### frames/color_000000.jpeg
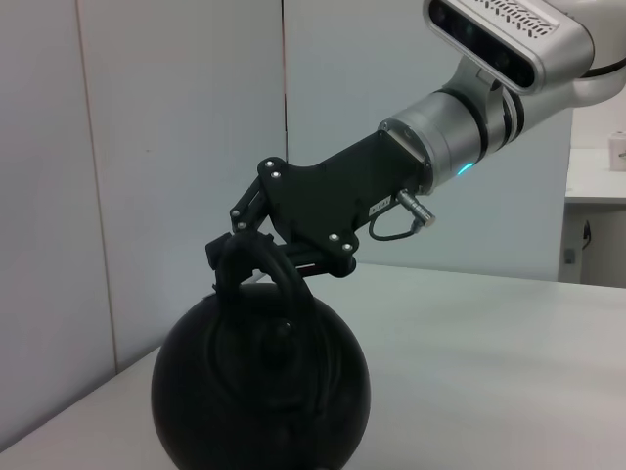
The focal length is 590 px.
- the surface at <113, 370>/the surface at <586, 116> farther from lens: The surface at <586, 116>
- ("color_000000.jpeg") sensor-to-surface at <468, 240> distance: 85.7 cm
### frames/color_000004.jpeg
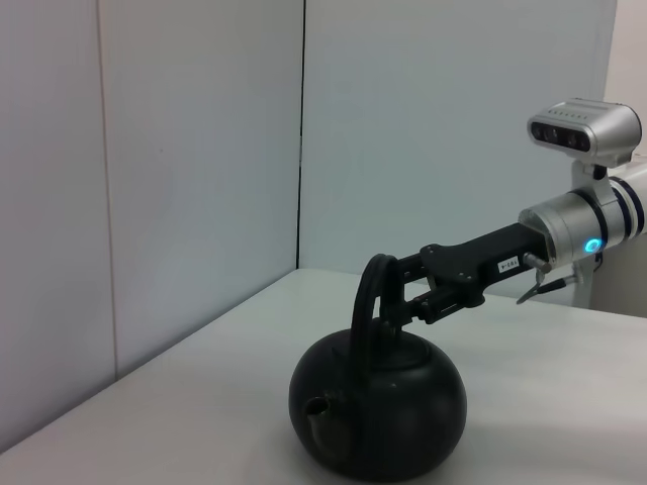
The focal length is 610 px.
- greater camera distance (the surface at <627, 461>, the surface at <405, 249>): The surface at <405, 249>
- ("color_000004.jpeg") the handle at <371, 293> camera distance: 42.6 cm
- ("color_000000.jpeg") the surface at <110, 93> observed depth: 56.1 cm
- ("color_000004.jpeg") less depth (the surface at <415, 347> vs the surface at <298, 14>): The surface at <415, 347>
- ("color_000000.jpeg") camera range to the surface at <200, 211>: 71.4 cm
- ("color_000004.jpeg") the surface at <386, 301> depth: 48.1 cm
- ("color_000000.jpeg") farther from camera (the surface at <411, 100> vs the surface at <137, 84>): The surface at <411, 100>
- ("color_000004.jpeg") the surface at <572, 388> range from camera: 59.4 cm
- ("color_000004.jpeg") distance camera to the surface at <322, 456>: 43.3 cm
